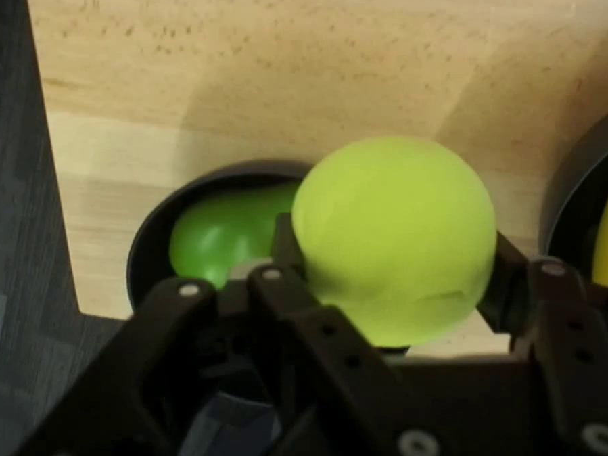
> the depth at the surface at <487, 379>? Answer in cm. Number only.
8.9
> From the camera's point of view, how much farther is the surface at <39, 339> than the surface at <447, 80>? Answer in cm. Number only.
119.2
> What distance separates the yellow-green ball at pixel <393, 222> from the camera? Answer in cm. Number only.
13.8
> If I'm looking through this camera, how far away is the surface at <346, 112>? Answer in cm. Number only.
29.3
> depth check: the surface at <441, 98> vs the surface at <213, 434>, which is farther
surface at <213, 434>
> Please report the distance between the lens and the surface at <507, 201>. Answer in cm. Number only.
30.2
> How far does the yellow-green ball at pixel <393, 222> sit from the surface at <39, 339>? Answer in cm. Number only.
159.1
